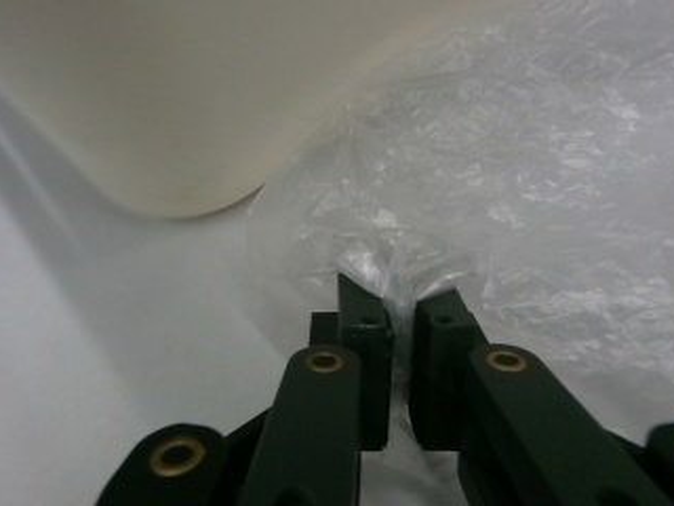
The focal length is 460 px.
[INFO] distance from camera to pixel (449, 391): 3.0 inches.
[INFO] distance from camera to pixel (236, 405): 4.3 inches.
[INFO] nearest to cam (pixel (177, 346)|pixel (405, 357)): Pixel (405, 357).
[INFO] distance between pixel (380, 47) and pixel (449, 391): 5.5 inches.
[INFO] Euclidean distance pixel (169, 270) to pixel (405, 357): 3.0 inches.
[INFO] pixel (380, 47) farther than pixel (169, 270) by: 1.7 inches.
